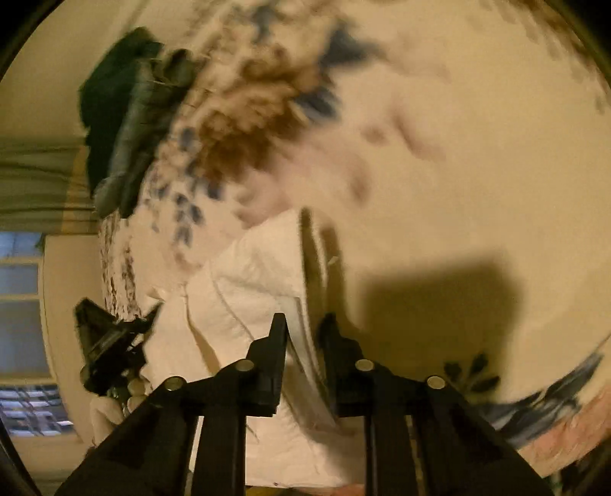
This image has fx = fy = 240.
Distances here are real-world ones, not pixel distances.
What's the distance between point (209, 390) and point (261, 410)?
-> 1.7 centimetres
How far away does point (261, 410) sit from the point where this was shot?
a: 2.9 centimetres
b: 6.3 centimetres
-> b
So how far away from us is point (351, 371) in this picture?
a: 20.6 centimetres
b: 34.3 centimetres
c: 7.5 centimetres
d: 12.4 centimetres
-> c
